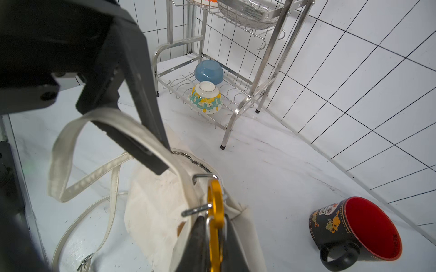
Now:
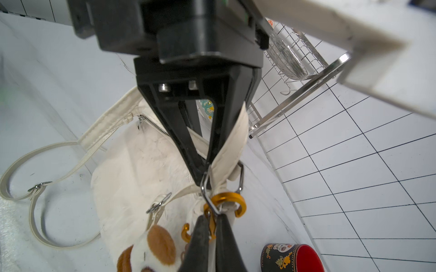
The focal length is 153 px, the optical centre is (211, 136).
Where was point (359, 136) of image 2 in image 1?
[375, 51]
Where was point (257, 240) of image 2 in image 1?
[299, 211]
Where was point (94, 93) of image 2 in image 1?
[98, 135]
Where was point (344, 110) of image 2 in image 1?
[344, 32]
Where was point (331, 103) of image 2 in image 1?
[326, 34]
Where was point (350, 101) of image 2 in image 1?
[347, 19]
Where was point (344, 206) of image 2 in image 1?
[391, 138]
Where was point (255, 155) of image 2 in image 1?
[269, 127]
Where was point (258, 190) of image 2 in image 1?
[283, 160]
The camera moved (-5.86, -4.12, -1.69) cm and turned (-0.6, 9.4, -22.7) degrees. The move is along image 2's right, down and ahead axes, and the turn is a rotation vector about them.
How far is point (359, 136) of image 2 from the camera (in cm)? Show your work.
In image 1: (375, 51)
Lens distortion: small, but non-square pixels can throw off triangulation
Estimated depth ~ 44.7 cm
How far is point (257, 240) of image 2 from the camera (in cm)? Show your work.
In image 1: (299, 211)
Lens distortion: small, but non-square pixels can throw off triangulation
Estimated depth ~ 44.6 cm
